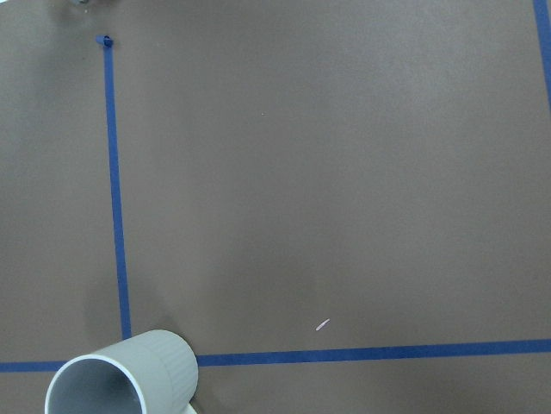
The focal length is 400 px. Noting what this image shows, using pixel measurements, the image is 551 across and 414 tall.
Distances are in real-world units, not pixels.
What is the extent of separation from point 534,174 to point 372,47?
0.170m

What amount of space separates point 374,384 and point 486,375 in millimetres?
87

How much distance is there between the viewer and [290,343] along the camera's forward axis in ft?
1.137

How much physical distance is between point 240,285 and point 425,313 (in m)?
0.159

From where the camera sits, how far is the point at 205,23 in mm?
386

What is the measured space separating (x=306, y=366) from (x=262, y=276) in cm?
8.5

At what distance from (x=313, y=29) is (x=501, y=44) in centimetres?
15.8

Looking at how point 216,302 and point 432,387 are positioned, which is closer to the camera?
point 432,387

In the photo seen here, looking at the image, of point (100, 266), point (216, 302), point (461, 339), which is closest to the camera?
point (461, 339)

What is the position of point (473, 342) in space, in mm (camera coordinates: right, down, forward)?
(157, 109, 316)

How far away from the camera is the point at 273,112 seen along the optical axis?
1.198 feet

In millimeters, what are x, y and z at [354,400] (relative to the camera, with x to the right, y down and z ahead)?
(65, 162, 332)

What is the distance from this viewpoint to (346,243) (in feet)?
1.124

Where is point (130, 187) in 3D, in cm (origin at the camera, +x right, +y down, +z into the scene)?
(-14.3, -1.8, 39.1)

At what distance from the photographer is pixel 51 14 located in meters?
0.426

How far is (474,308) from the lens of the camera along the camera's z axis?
317mm

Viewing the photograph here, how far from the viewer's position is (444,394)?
1.041ft

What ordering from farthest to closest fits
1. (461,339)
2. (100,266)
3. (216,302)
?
1. (100,266)
2. (216,302)
3. (461,339)

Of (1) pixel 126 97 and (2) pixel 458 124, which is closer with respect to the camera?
(2) pixel 458 124

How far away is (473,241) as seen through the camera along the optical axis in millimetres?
321

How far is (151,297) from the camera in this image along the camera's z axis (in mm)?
378

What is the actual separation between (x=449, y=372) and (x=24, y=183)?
0.444m
